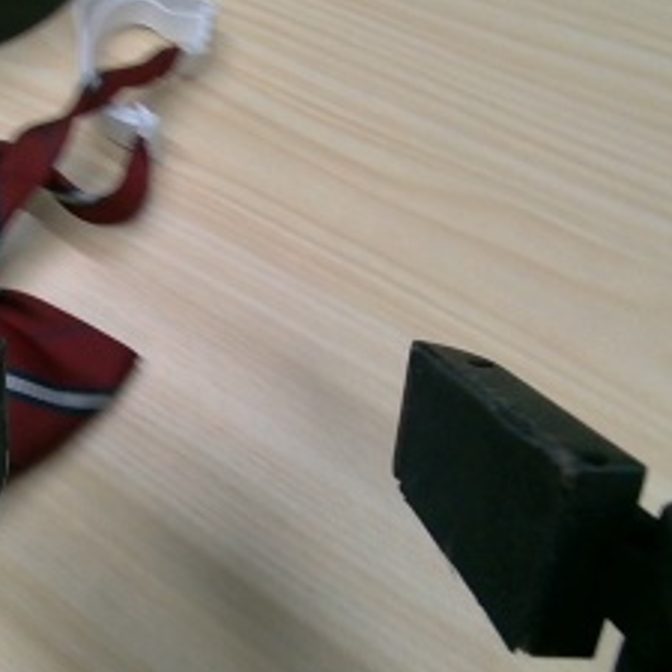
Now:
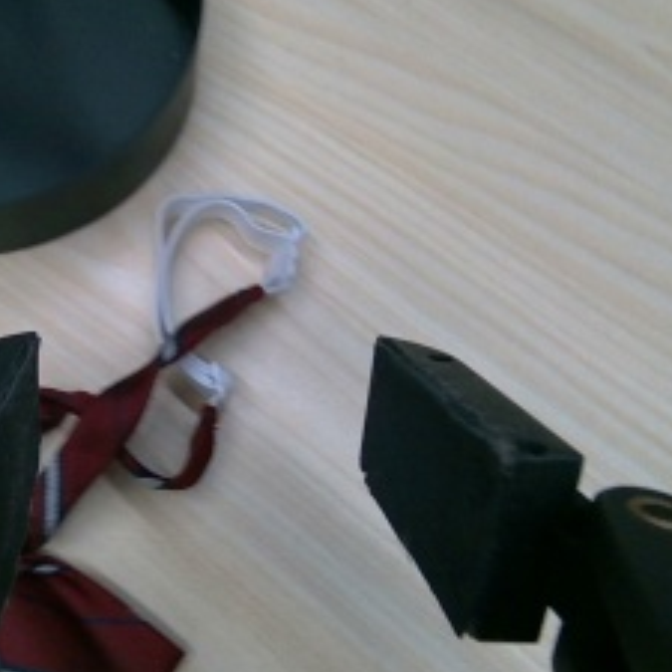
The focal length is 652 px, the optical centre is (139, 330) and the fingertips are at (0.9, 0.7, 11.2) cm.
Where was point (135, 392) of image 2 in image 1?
[57, 133]
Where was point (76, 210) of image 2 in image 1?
[4, 19]
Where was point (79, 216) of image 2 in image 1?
[6, 29]
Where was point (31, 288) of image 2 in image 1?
out of view
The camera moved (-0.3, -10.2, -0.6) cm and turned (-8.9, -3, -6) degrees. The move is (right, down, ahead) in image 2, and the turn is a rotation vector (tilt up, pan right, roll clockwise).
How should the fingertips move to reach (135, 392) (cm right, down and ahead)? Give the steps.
Match in image 1: (57, 133)
Lens distortion: small
With the camera's turn undone = (57, 133) rotated by (8.9, 3, 6) degrees = (115, 11)
Shift in y = 11 - 392 = -381 px
Pixels from centre = 11 - 330 = -319 px
Depth = (focal length · move down - pixels from centre · move ahead) / shift = (652 · (-10.2) - (-319) · (-0.6)) / (-381) = (-6650.4 - 191.4) / (-381) = -6841.8 / (-381) = 18.0 cm
Right of the camera = (x - centre x) · depth / focal length = (135 - 139) · 18.0 / 652 = -0.1 cm
Down from the camera = (y - centre y) · depth / focal length = (392 - 330) · 18.0 / 652 = 1.7 cm
From the fingertips = (right, down, depth) - fingertips = (-0.1, 1.7, 18.0) - (0.9, 0.7, 11.2) = (-1.0, 1.0, 6.8) cm
Between the fingers? no
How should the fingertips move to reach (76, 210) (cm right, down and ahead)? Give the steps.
Match in image 1: (4, 19)
Lens distortion: small
With the camera's turn undone = (4, 19) rotated by (8.9, 3, 6) degrees = (70, -125)
Shift in y = -125 - 210 = -335 px
Pixels from centre = -125 - 330 = -455 px
Depth = (focal length · move down - pixels from centre · move ahead) / shift = (652 · (-10.2) - (-455) · (-0.6)) / (-335) = (-6650.4 - 273) / (-335) = -6923.4 / (-335) = 20.7 cm
Right of the camera = (x - centre x) · depth / focal length = (76 - 139) · 20.7 / 652 = -2.0 cm
Down from the camera = (y - centre y) · depth / focal length = (210 - 330) · 20.7 / 652 = -3.8 cm
From the fingertips = (right, down, depth) - fingertips = (-2.0, -3.8, 20.7) - (0.9, 0.7, 11.2) = (-2.9, -4.5, 9.5) cm
Between the fingers? no
